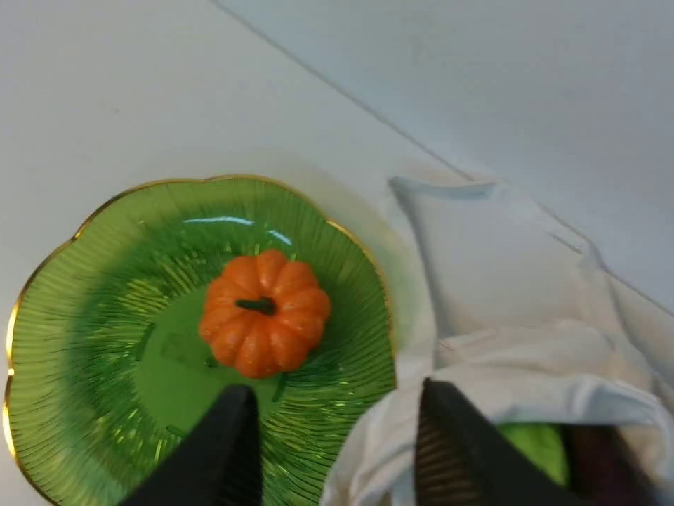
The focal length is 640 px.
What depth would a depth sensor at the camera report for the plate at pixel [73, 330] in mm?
401 millimetres
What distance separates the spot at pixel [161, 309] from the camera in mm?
415 millimetres
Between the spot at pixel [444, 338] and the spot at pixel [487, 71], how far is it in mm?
180 millimetres
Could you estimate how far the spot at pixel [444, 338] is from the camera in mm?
421 millimetres
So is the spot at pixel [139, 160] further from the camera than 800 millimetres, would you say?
no
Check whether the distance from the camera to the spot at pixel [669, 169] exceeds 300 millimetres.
yes
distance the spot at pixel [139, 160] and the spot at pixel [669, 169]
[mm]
347 millimetres
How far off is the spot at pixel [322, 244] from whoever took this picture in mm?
431 millimetres
